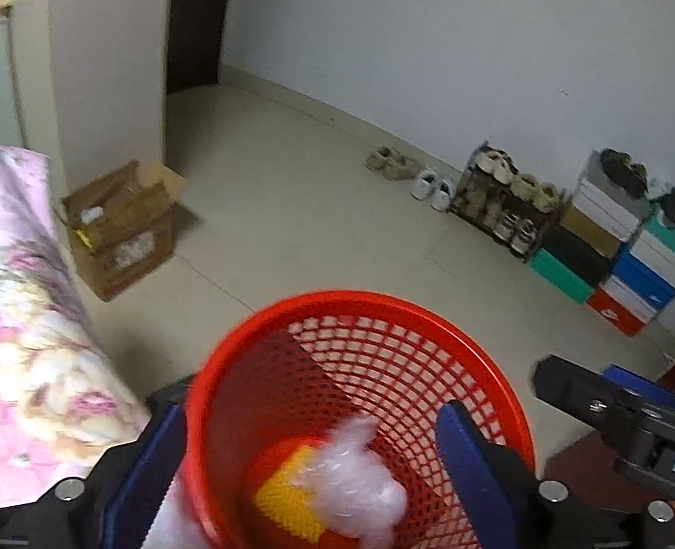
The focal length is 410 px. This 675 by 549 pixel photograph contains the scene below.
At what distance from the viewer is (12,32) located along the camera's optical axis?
0.644 m

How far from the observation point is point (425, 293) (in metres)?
1.289

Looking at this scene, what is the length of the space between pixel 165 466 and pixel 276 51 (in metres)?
2.247

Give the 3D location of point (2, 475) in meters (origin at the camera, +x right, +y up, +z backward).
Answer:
(-0.144, -0.085, -0.118)

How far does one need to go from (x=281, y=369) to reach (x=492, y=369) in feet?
0.482

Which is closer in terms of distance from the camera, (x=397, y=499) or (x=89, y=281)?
(x=397, y=499)

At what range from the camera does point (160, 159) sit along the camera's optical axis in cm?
109.0

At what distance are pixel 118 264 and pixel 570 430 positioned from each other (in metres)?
1.369

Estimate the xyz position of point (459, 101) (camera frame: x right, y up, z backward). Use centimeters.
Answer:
(53.3, 75.1, -162.7)

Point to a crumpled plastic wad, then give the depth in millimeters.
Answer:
(362,489), 277 millimeters

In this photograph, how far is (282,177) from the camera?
1.556 metres

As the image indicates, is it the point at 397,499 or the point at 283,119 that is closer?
the point at 397,499

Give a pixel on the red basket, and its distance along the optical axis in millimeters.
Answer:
(439, 327), 271 millimeters

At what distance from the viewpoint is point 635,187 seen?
118.3 centimetres

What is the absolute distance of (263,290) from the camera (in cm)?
114.1

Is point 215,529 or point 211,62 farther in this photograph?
point 211,62

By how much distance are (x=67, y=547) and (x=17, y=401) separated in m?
0.144

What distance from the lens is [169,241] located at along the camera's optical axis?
1.091m

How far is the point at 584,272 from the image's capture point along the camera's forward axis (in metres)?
1.423
